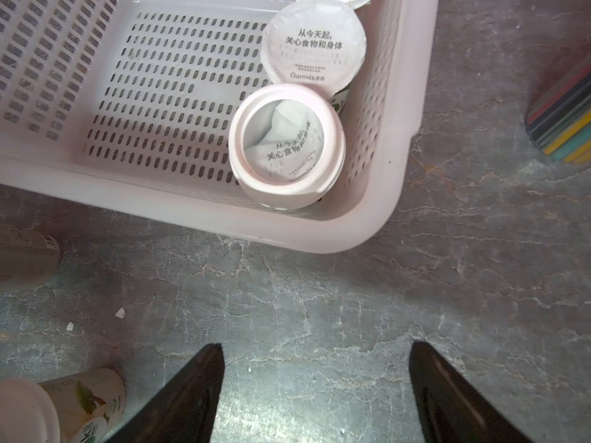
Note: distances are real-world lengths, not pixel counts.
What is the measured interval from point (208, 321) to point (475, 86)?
1.025 feet

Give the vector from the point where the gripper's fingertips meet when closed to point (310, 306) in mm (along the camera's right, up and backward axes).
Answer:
(6, -17, -112)

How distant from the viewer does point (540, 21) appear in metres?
0.220

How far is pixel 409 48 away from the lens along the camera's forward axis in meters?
0.121

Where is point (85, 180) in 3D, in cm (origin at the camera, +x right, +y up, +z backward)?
(-10.9, 2.0, -13.8)

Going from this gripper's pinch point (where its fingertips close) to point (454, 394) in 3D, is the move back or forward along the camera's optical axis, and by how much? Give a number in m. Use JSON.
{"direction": "back", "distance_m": 0.031}

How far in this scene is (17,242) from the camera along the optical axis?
0.731 feet

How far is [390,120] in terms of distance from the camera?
0.116 metres

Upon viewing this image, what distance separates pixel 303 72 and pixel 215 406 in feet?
0.583

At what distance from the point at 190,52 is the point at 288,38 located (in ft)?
0.506

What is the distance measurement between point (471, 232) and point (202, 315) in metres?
0.237

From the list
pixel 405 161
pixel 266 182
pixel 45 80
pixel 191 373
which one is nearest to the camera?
pixel 191 373

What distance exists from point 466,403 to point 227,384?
193 mm

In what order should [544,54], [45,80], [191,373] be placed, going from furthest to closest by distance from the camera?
[45,80] > [544,54] > [191,373]

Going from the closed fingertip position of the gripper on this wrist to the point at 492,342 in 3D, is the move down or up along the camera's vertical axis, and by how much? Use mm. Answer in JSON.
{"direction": "down", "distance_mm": 36}

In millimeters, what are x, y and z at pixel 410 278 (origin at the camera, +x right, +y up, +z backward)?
(95, -43, -198)

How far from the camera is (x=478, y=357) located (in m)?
0.180

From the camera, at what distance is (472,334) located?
183 millimetres

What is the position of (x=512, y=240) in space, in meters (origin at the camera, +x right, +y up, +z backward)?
(0.176, -0.014, -0.190)

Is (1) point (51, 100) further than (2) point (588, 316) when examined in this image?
Yes

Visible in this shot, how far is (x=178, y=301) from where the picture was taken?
0.228 metres

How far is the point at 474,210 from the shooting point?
0.199 meters

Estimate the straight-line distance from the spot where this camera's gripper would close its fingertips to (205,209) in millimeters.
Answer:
79

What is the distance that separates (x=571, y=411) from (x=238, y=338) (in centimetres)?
24.8

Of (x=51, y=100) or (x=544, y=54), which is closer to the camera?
(x=544, y=54)

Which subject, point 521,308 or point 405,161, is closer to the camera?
point 405,161

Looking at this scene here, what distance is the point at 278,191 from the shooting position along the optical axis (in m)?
0.138
